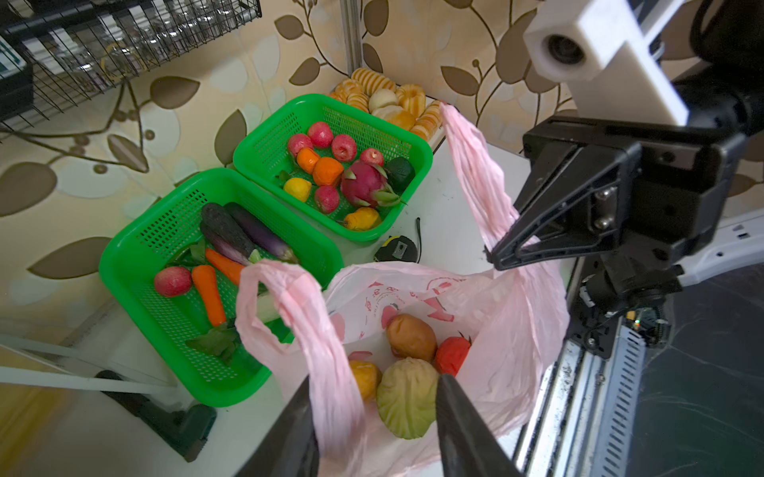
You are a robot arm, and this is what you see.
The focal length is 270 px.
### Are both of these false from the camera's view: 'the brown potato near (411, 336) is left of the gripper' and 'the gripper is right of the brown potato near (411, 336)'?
yes

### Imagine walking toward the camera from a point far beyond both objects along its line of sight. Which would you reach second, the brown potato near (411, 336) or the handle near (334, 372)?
the handle

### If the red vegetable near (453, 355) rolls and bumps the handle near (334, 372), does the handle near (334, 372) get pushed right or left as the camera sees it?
left

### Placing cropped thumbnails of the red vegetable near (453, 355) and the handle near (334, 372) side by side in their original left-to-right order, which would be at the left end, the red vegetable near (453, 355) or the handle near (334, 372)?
the handle

